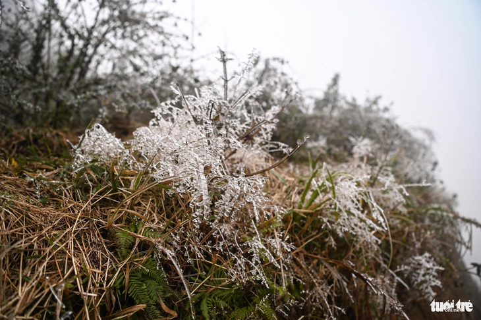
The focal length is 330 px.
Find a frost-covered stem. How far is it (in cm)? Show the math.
Pixel: (277, 162)
Edge pixels: (246, 176), (302, 145)
Apparent size = √((302 - 246)² + (176 - 145)²) = 64 px
Physical size ≈ 13.0 cm
Depth = focal length × physical size / apparent size = 330 × 13.0 / 64 = 67.0 cm
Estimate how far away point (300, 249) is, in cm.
79.4
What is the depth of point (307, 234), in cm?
87.0
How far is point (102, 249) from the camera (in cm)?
63.2
